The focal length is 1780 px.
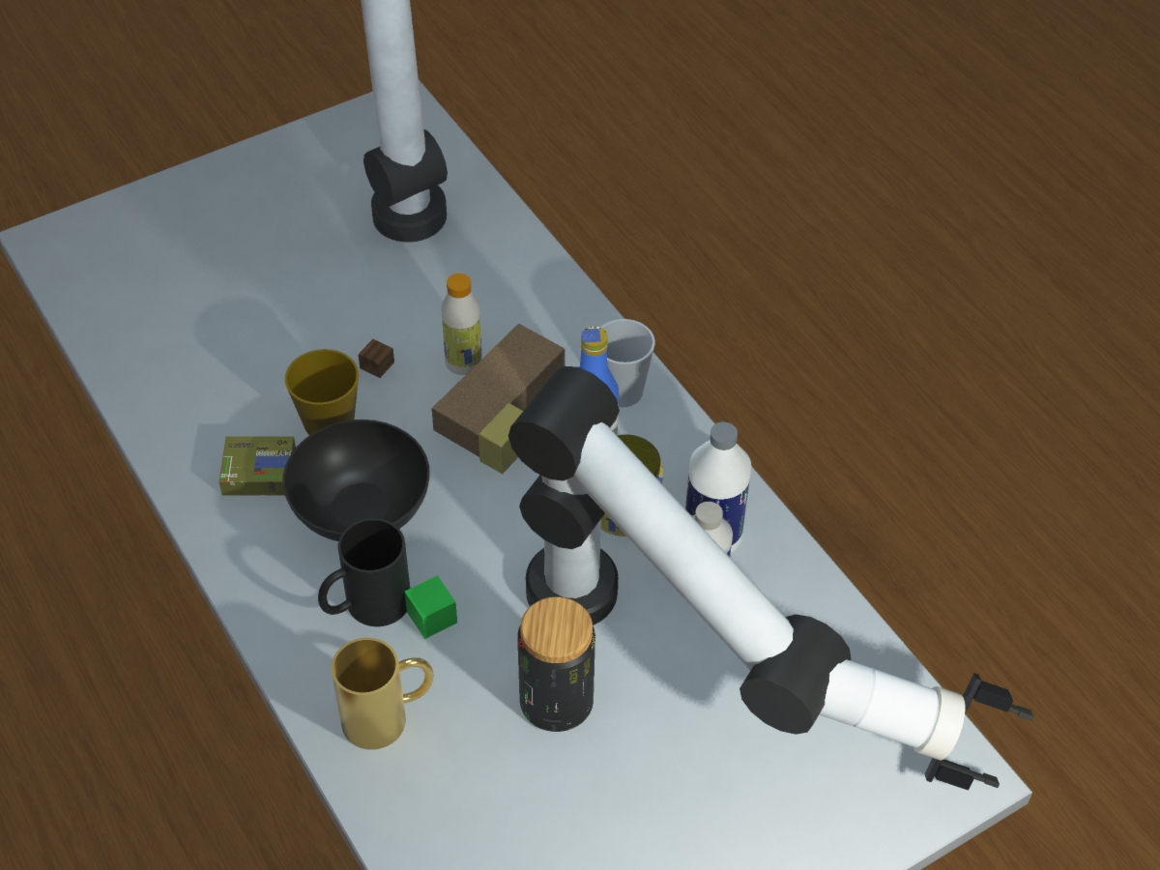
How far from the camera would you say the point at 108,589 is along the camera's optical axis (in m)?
2.934

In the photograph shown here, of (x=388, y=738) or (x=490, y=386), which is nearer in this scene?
(x=388, y=738)

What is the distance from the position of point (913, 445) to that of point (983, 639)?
0.411 meters

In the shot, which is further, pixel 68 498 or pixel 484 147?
pixel 484 147

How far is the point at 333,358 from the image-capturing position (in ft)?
7.161

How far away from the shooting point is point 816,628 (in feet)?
5.792

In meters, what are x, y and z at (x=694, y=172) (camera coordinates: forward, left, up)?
(3.589, -0.231, 0.530)

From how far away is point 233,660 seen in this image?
284.9cm

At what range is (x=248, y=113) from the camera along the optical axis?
3691mm

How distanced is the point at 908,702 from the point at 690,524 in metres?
0.277

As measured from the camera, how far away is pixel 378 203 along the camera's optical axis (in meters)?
2.416

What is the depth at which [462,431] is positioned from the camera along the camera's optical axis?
7.106ft

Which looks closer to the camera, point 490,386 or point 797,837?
point 797,837

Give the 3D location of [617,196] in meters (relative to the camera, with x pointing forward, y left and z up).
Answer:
(3.542, -0.074, 0.475)

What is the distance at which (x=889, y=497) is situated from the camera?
3069 millimetres

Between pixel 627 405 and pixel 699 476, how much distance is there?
264mm

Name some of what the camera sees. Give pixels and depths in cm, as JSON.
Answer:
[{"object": "block", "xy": [376, 358], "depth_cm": 224.6}, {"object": "box", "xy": [254, 464], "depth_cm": 213.8}]

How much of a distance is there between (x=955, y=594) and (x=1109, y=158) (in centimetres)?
117.0
